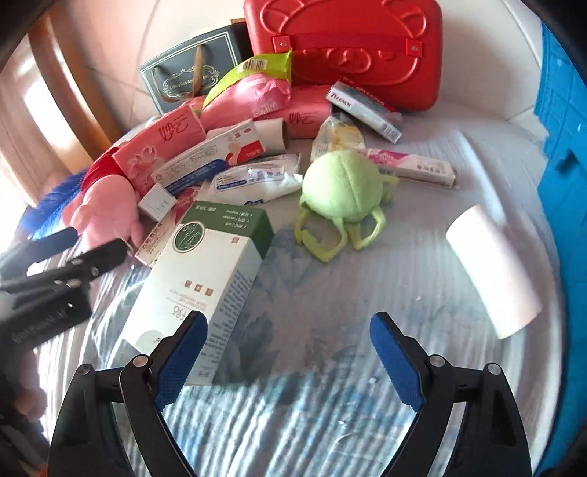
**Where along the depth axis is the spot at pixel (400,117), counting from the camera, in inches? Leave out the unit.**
9.9

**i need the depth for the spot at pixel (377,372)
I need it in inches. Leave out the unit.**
4.9

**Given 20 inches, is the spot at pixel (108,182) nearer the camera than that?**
yep

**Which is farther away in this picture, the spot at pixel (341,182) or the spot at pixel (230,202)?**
spot at pixel (230,202)

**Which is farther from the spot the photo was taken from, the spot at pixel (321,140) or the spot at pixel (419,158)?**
spot at pixel (321,140)

